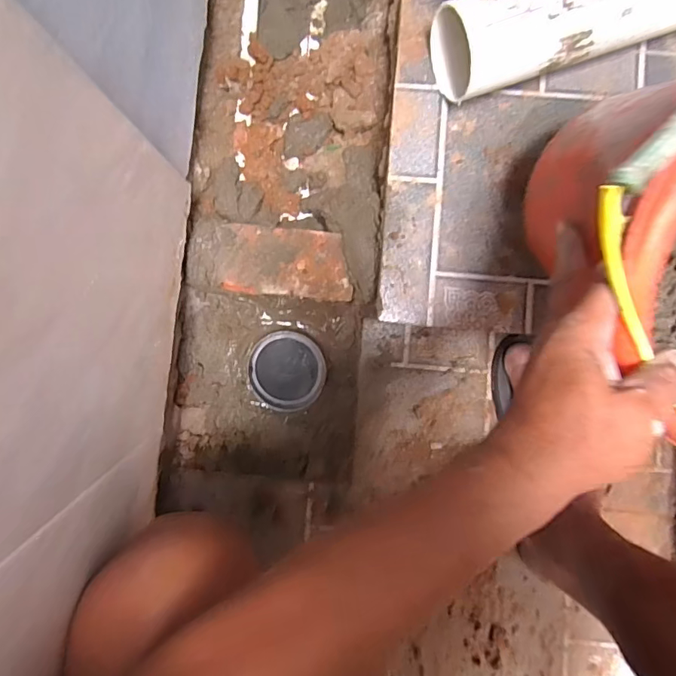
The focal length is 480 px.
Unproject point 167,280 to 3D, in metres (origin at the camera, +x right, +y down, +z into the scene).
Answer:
(-0.164, -0.057, 0.443)

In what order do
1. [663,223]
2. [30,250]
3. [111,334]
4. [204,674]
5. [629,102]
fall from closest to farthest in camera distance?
[30,250]
[204,674]
[663,223]
[111,334]
[629,102]

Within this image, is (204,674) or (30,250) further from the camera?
(204,674)

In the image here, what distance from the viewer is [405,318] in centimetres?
51.7

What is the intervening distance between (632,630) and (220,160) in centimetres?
58.1

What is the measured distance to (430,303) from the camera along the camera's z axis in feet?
1.70

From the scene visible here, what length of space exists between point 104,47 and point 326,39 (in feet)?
1.34

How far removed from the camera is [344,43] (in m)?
0.58

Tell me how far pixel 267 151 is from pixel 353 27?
0.685 ft

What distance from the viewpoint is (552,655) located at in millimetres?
635

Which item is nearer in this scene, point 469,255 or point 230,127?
point 469,255

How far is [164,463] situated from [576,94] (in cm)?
62.1

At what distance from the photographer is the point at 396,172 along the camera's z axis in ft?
1.67

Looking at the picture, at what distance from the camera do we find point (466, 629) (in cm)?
62.1

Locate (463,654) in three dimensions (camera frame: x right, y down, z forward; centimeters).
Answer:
(13.9, 36.1, 62.3)

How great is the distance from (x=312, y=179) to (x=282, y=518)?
41.3cm

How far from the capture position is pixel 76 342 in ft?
0.89

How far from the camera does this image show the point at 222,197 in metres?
0.56

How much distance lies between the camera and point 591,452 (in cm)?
27.2

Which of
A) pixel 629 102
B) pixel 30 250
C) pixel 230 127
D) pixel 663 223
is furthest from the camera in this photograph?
pixel 230 127

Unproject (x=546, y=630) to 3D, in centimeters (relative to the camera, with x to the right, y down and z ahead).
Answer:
(23.7, 33.5, 63.5)

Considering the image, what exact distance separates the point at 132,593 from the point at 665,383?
0.34 m

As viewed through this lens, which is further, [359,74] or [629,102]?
[359,74]
